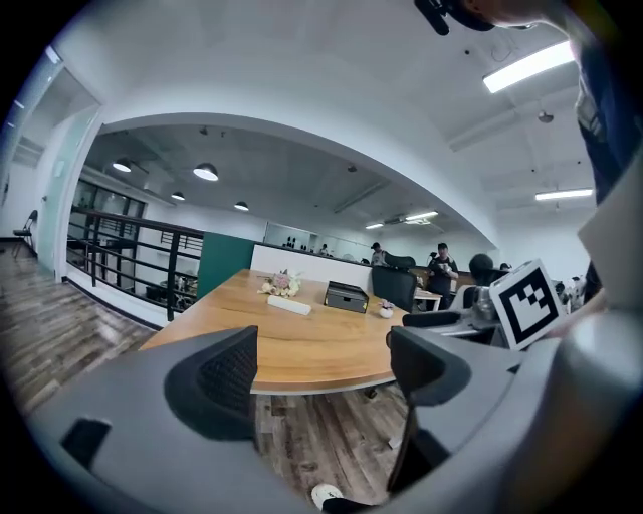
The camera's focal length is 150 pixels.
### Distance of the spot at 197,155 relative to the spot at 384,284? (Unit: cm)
approx 542.4 centimetres

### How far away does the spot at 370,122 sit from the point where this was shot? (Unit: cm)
The camera is 146.6 centimetres from the spot at 370,122.

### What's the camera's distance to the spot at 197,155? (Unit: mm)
Approximately 3044 millimetres.

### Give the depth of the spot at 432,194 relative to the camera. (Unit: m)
The depth is 1.775 metres.

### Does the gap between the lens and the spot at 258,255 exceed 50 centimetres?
yes

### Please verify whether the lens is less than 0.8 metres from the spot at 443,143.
no

